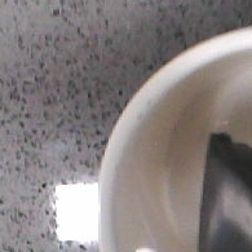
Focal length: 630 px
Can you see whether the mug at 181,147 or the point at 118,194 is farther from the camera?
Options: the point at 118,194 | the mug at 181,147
the mug at 181,147
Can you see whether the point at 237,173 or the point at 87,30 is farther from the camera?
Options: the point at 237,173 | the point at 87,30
the point at 87,30
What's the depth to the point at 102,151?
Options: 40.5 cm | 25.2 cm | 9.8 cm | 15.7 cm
25.2 cm
